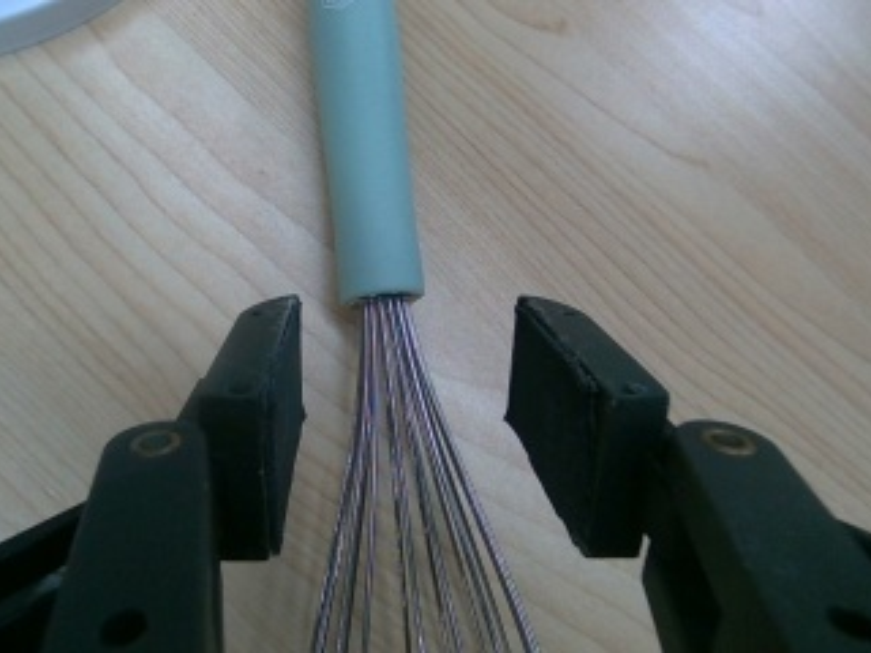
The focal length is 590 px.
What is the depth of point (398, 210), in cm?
15.2
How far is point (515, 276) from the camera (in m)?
0.180
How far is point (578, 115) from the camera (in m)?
0.191
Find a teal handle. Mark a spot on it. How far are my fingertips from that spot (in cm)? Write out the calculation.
Where the fingertips would meet: at (420, 360), depth: about 11.2 cm
Teal handle: at (366, 151), depth: about 15.4 cm
Ahead = object depth - fingertip depth = 15.4 - 11.2 = 4.2 cm
Right of the fingertips: about -1.1 cm
Down from the fingertips: about -5.2 cm
Distance = sqrt(ahead^2 + right^2 + down^2) = sqrt(4.2^2 + (-1.1)^2 + (-5.2)^2) = 6.8 cm
